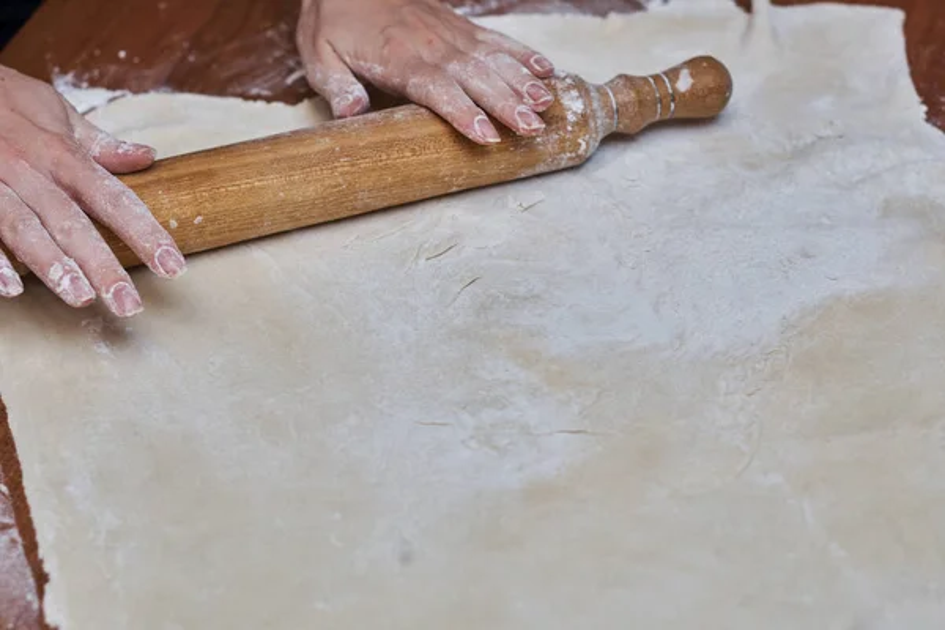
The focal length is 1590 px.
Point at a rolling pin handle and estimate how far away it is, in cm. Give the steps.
Pixel: (671, 95)
Endpoints: (616, 107), (731, 81)
Size in the image = sqrt((731 - 616)^2 + (107 - 81)^2) = 118 px
Actual size ≈ 8.0 cm
Depth = focal length * actual size / size in the image = 1590 * 8.0 / 118 = 107.8 cm
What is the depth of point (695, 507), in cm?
84.9
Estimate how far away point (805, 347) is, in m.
0.93
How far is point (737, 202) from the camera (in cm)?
103.6
